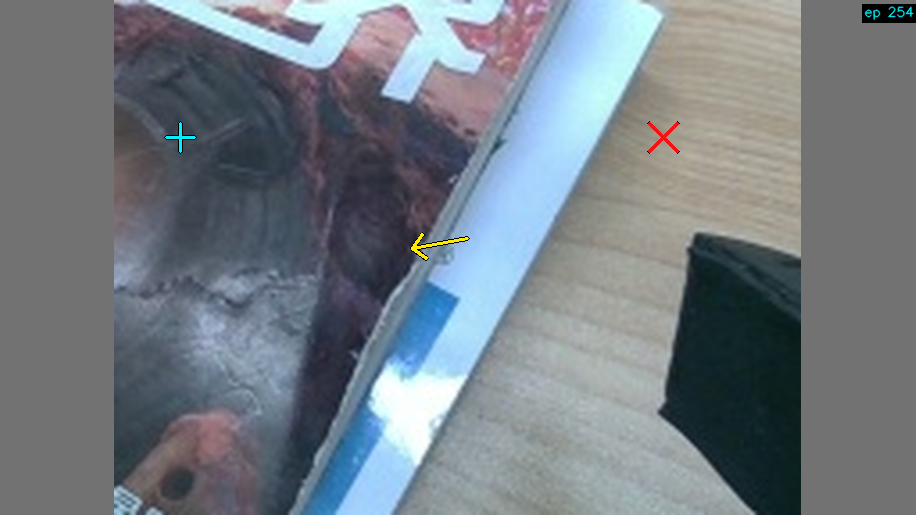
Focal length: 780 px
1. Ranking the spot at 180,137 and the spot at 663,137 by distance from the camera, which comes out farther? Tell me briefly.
The spot at 663,137 is the more distant one.
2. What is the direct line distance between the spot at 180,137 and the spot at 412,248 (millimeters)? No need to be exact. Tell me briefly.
Just about 47 mm.
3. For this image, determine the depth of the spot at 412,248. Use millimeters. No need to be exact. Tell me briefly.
124 mm.
